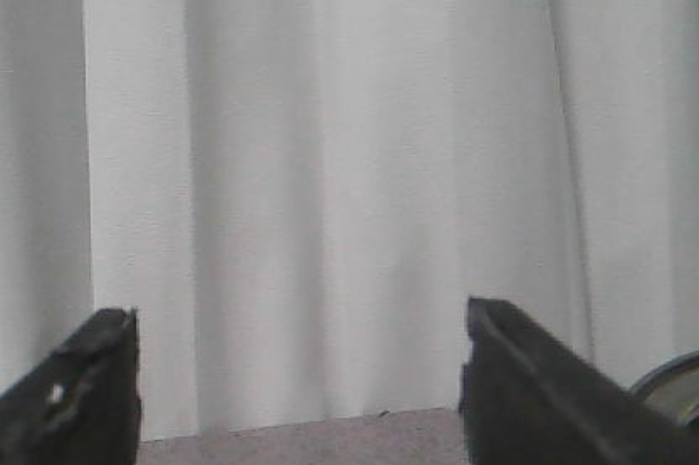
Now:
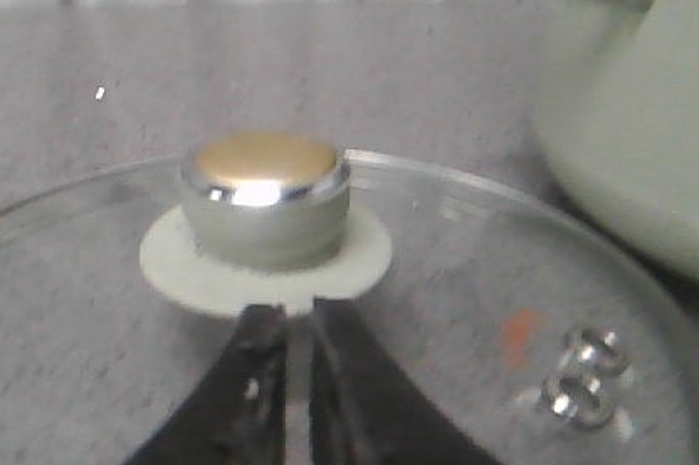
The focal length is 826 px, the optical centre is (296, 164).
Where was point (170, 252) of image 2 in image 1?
out of view
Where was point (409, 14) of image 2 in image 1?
[433, 442]
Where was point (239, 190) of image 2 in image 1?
out of view
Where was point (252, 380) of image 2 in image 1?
on the gripper
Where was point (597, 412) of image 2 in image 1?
out of view
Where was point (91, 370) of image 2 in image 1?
out of view
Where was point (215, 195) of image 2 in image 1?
out of view
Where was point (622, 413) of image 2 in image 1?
out of view
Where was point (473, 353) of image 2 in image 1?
out of view
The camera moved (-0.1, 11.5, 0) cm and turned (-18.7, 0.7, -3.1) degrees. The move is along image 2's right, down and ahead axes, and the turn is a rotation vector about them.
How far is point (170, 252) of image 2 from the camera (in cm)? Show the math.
Match in image 1: out of view, so can't triangulate
Depth by eye ~ 24.0 cm
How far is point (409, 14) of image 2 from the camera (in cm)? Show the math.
Match in image 1: (433, 442)
Lens distortion: small
With the camera's turn undone = (433, 442) rotated by (18.7, -0.7, 3.1) degrees = (408, 169)
Parallax in y = 169 - 14 = 155 px
Pixels from centre = 169 - 164 = 5 px
Depth = (focal length * move down - pixels from centre * move ahead) / parallax = (826 * 11.5 - 5 * 0) / 155 = (9499 - 0) / 155 = 9499 / 155 = 61.3 cm
